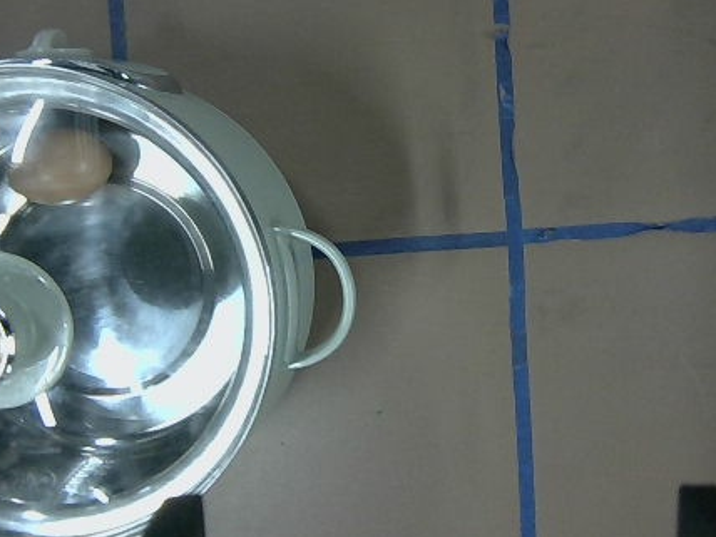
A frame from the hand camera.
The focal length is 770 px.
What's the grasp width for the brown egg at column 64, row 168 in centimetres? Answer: About 5.2 cm
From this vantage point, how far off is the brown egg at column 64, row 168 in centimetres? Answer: About 43.3 cm
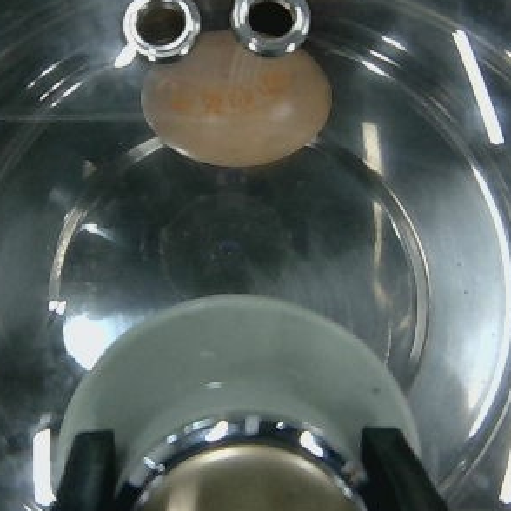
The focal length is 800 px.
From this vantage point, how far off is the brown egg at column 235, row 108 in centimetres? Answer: About 24.6 cm
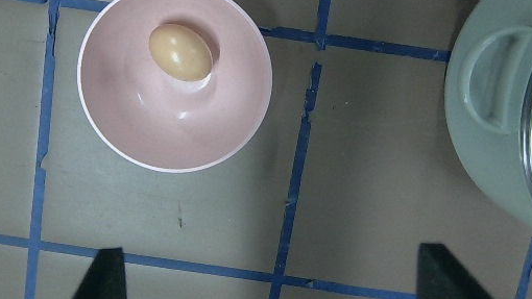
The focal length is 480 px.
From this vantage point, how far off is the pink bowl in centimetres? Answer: About 43.0 cm
